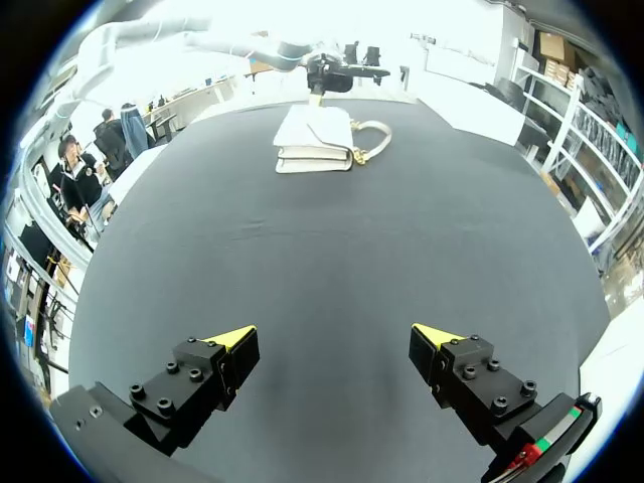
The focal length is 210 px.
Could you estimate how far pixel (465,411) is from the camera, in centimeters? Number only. 4.5
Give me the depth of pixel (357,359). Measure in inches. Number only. 7.2
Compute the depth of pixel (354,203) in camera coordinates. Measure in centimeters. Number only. 30.2
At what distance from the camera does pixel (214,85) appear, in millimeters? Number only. 1748
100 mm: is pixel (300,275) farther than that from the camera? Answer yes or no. yes
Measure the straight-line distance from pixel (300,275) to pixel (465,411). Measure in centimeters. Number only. 20.9
